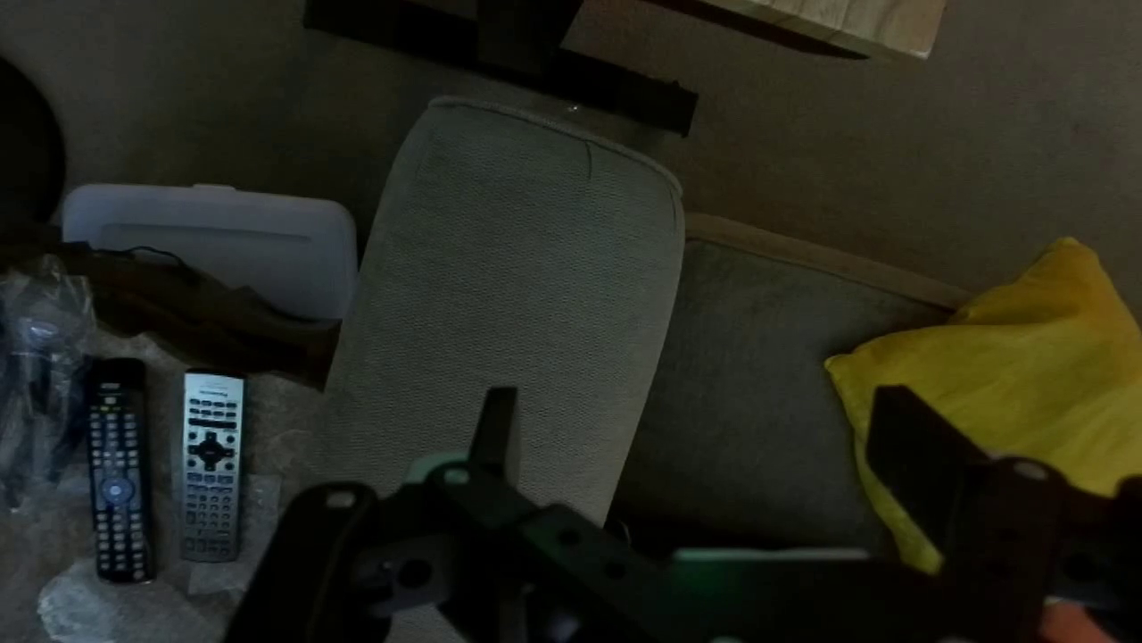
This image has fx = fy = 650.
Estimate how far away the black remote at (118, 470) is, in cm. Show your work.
Physical size ≈ 20.8 cm
Edges: (113, 359), (124, 582)
Size in the image = √((124 − 113)² + (582 − 359)²) = 223 px
Depth = focal length × physical size ÷ size in the image = 650 × 20.8 ÷ 223 = 60.6 cm
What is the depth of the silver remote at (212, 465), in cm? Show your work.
Physical size ≈ 4.8 cm
Edges: (184, 465), (239, 466)
Size in the image = √((239 − 184)² + (466 − 465)²) = 55 px
Depth = focal length × physical size ÷ size in the image = 650 × 4.8 ÷ 55 = 56.7 cm
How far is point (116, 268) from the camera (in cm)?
71.7
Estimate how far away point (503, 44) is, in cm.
94.3
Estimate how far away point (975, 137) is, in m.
1.185
